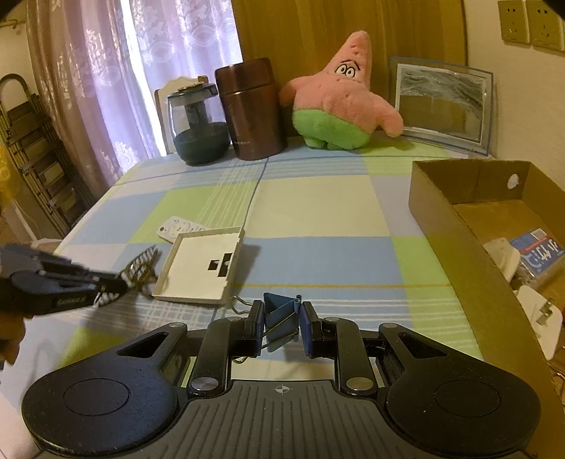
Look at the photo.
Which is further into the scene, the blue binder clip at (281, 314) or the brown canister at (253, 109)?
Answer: brown canister
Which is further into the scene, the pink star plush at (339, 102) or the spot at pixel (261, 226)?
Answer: pink star plush at (339, 102)
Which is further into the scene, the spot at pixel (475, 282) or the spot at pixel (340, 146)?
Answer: spot at pixel (340, 146)
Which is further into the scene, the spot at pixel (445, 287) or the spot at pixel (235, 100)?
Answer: spot at pixel (235, 100)
